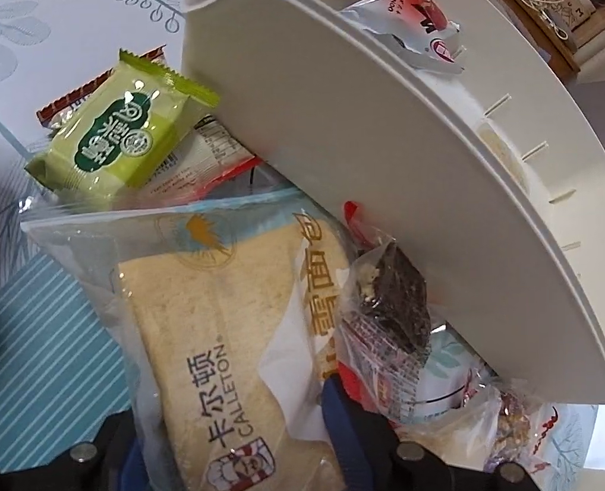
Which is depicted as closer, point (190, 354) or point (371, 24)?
point (190, 354)

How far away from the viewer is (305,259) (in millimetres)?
134

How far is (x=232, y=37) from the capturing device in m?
0.112

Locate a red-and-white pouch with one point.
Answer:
(411, 21)

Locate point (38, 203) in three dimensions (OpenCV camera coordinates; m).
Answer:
(-0.108, -0.021, 0.122)

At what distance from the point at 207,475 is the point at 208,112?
0.138m

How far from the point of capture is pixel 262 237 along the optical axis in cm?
13.2

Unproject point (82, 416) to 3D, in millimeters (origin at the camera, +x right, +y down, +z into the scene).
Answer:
(-80, 62, 105)

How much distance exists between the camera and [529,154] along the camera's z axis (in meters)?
0.309

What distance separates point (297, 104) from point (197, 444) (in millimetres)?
117

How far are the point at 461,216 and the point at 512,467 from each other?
87 mm

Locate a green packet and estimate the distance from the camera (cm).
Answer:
(126,139), 11.9 cm

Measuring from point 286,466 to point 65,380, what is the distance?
0.087m

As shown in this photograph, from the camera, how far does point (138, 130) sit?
12.2cm

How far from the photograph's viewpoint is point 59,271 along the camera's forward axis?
0.390ft

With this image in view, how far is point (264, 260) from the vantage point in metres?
0.126

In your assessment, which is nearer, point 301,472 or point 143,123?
point 301,472

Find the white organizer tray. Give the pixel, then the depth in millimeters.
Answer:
(364, 127), 121 millimeters

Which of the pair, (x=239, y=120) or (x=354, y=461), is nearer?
(x=354, y=461)

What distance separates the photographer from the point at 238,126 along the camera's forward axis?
0.499 ft
